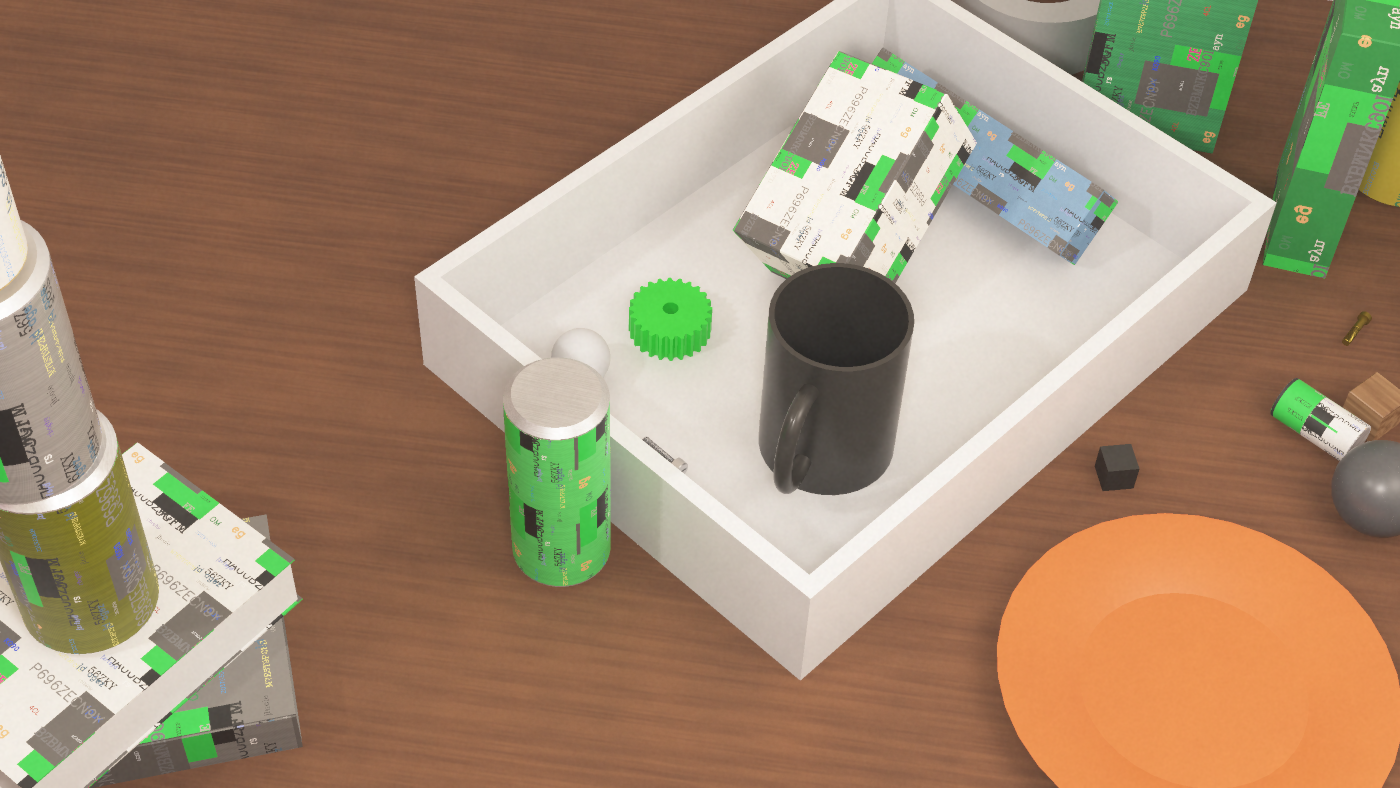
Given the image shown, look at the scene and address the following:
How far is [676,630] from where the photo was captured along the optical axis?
1.115m

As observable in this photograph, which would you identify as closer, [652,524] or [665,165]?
[652,524]

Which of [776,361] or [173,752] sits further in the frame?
[776,361]

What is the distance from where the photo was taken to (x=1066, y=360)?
3.756ft

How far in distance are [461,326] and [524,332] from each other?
8.6 centimetres

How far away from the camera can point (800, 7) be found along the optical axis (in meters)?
1.444

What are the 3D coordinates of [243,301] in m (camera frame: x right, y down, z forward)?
(-0.272, -0.055, 1.255)

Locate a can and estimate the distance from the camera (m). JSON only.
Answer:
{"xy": [558, 470], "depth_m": 1.048}

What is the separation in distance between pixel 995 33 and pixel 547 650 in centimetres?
49.5

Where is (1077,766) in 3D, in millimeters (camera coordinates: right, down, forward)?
(189, 186, 1055)

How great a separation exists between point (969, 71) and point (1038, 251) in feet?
0.435

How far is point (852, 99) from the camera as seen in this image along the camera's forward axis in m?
1.219

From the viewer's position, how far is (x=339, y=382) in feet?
3.993

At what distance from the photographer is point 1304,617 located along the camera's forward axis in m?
1.120

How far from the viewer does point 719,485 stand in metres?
1.174

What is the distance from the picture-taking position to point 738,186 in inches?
52.20

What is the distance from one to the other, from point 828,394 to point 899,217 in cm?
15.6

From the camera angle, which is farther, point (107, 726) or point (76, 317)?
point (76, 317)
